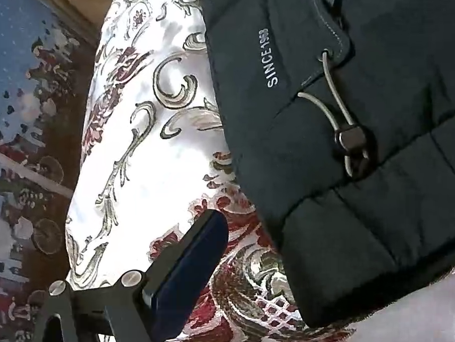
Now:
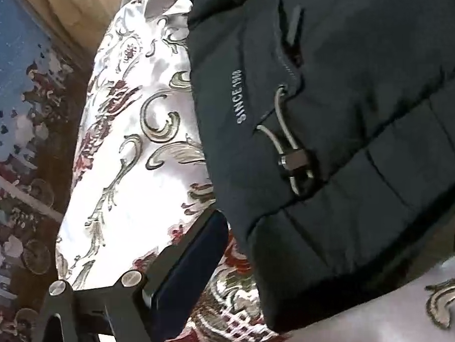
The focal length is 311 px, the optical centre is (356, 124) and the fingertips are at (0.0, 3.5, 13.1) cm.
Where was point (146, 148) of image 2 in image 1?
[160, 116]
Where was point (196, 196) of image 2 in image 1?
[220, 166]
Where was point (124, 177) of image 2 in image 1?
[137, 148]
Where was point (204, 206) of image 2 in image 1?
[229, 177]
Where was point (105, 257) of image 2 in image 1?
[119, 238]
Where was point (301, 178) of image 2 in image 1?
[355, 158]
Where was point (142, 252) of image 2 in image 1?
[160, 231]
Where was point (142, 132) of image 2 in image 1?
[155, 98]
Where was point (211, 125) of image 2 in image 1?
[232, 88]
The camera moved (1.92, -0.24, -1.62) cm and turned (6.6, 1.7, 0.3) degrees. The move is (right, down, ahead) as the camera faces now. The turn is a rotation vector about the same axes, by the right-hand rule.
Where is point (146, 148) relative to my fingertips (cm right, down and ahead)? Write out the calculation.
Same point in image 1: (160, 116)
Lens distortion: too large to triangulate
Depth ≈ 22.2 cm
Right of the camera ≈ -18.2 cm
Down from the camera ≈ 2.1 cm
From the fingertips = (right, down, depth) − fingertips = (-18.2, 2.1, 22.2) − (0.0, 3.5, 13.1) = (-18.2, -1.4, 9.1) cm
Between the fingers? no
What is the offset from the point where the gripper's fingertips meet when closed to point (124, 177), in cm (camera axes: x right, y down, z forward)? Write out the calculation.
Same point in image 1: (137, 148)
Lens distortion: too large to triangulate
Depth ≈ 20.1 cm
Right of the camera ≈ -19.2 cm
Down from the camera ≈ 4.4 cm
From the fingertips = (right, down, depth) − fingertips = (-19.2, 4.4, 20.1) − (0.0, 3.5, 13.1) = (-19.2, 0.9, 7.0) cm
Between the fingers? no
